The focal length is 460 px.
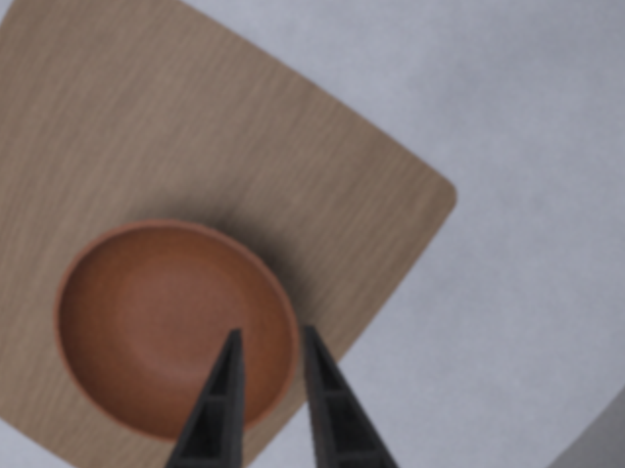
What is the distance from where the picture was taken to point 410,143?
242 mm

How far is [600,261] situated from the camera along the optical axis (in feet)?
0.882

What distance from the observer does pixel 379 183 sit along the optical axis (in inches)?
9.57

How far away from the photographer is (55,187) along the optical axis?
9.04 inches

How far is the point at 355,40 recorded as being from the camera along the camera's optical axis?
22.7 cm

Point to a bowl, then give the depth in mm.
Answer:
(171, 324), 249 mm

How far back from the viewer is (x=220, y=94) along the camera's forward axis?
0.741 feet

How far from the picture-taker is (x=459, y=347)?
0.274 metres

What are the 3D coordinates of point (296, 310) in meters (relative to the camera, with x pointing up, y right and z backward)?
(-0.043, -0.009, -0.257)

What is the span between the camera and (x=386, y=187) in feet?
0.800
